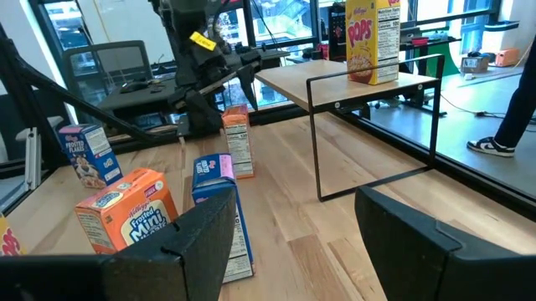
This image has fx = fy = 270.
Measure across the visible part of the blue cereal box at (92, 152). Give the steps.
True size ≈ 8.6 cm
Opposite edges: (71, 163), (109, 145)
Apparent size = √((109 − 71)² + (163 − 145)²) = 42 px
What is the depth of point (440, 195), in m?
0.39
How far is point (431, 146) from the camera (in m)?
0.44
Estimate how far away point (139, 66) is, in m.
1.60
